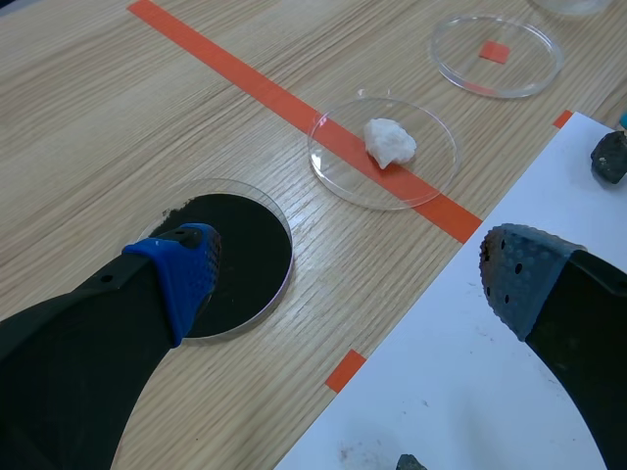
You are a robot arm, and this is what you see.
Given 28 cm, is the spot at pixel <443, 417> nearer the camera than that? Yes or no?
yes

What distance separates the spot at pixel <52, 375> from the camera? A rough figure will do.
6 cm

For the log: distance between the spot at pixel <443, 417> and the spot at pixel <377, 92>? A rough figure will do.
20 cm

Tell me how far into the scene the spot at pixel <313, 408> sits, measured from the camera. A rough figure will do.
16 cm

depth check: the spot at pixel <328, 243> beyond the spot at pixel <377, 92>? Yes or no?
no

